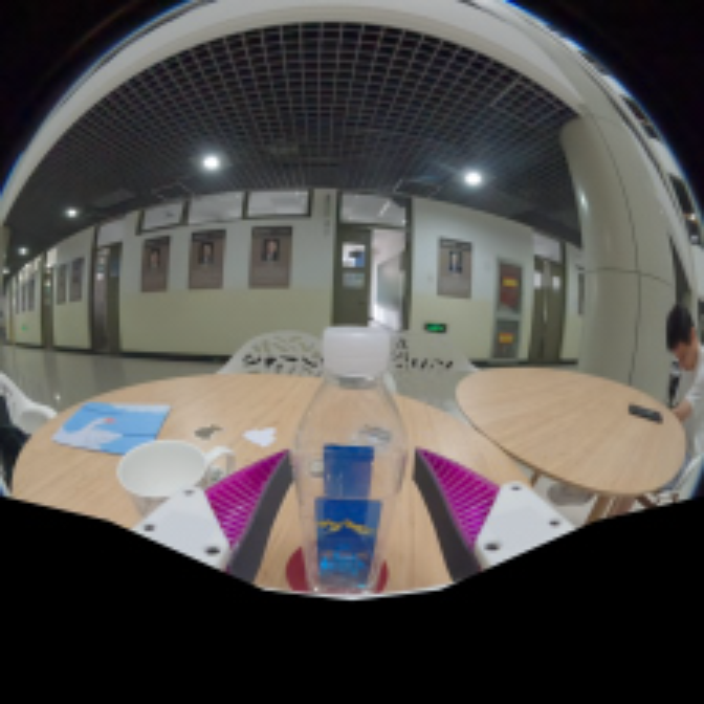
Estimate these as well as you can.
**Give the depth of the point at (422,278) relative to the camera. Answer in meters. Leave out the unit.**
4.186

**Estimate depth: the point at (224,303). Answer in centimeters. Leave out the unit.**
385.1

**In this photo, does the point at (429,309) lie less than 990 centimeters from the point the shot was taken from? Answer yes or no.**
yes

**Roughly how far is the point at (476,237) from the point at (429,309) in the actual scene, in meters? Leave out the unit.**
1.579

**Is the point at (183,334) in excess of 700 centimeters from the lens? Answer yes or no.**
no

